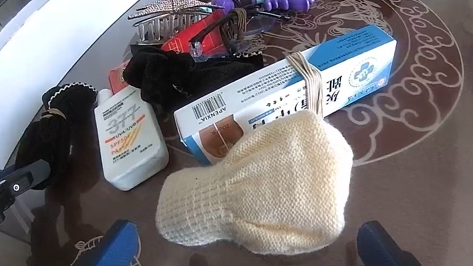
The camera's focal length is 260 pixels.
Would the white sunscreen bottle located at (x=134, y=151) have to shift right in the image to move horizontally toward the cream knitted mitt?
yes
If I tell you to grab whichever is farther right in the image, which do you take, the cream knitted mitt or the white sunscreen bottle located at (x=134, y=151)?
the cream knitted mitt
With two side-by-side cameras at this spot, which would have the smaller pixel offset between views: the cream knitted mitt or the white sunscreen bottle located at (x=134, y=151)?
the white sunscreen bottle
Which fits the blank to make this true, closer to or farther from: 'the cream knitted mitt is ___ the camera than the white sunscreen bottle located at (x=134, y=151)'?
closer to
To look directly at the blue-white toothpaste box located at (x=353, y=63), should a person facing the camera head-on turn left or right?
left
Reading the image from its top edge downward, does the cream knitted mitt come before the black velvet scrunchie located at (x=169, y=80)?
no
